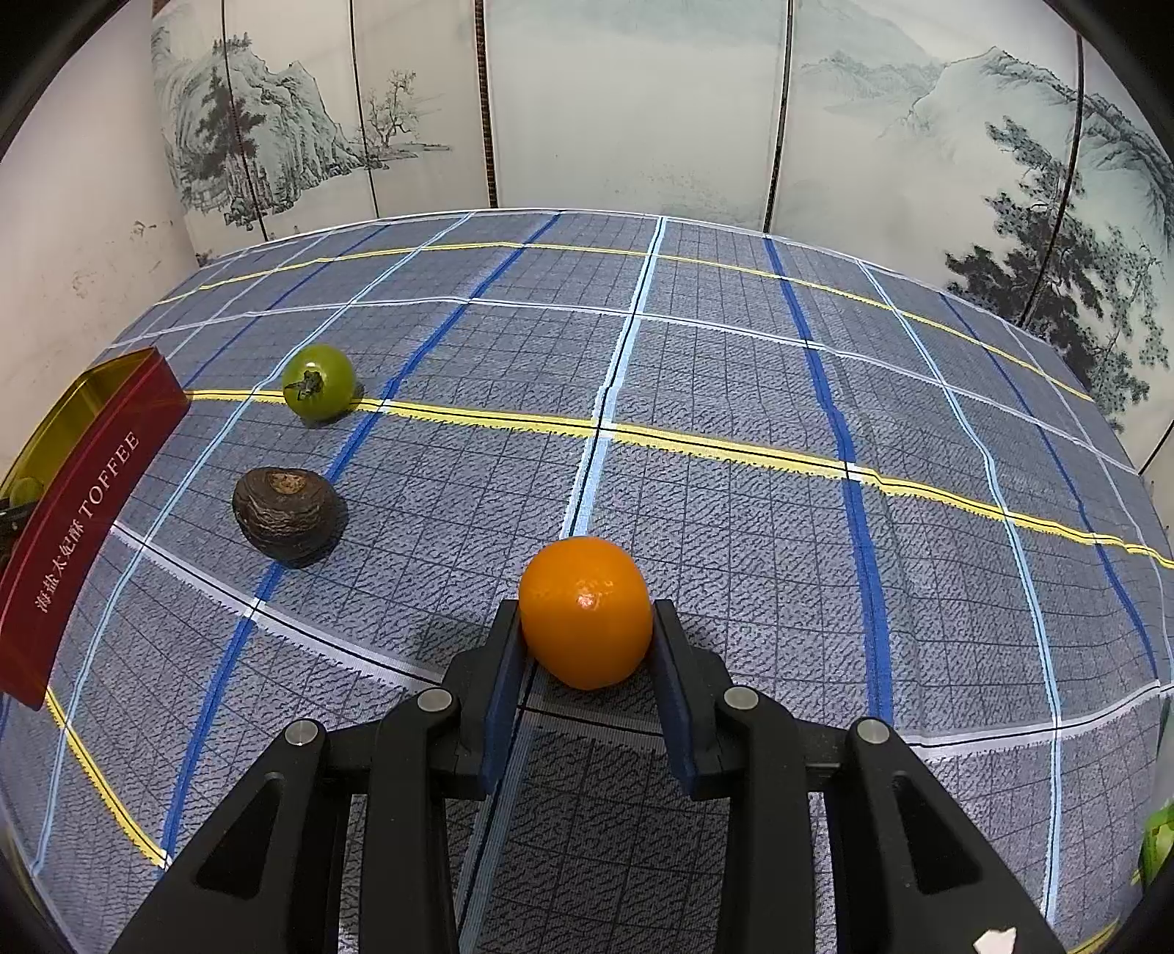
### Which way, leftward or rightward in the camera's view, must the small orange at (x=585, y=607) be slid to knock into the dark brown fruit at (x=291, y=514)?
Leftward.

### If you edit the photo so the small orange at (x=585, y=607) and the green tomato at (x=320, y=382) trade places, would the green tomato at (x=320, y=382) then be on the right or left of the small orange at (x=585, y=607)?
Right.

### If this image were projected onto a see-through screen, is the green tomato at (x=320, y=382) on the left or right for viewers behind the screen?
Right.

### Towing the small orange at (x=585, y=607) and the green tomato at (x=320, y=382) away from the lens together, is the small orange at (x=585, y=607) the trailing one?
Yes.

